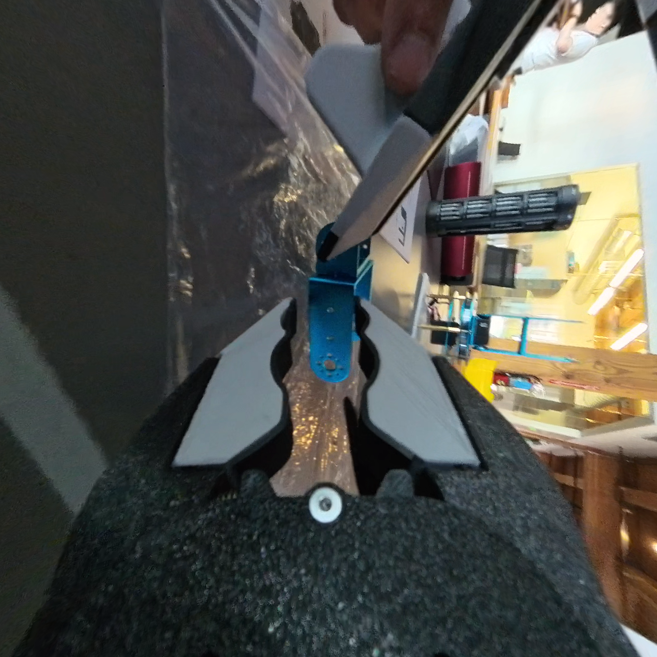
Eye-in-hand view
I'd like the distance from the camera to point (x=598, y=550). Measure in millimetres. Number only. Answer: 4413
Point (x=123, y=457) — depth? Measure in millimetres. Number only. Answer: 64
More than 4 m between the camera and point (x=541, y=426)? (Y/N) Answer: Y
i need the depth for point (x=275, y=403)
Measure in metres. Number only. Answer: 0.077
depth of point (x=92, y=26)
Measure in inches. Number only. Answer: 3.0
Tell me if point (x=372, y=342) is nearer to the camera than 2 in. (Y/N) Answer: N
